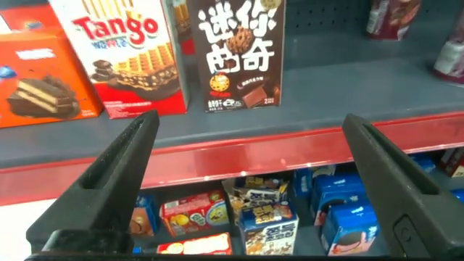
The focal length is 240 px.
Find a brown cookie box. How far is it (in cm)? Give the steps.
Pixel: (233, 54)
Edge pixels: (195, 56), (283, 56)
Apparent size = 283 - 195 = 88 px
Actual size ≈ 9.2 cm
Distance from the camera = focal length × actual size / apparent size = 240 × 9.2 / 88 = 25.1 cm
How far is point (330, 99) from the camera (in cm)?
30.1
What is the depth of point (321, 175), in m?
0.56
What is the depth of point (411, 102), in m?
0.29
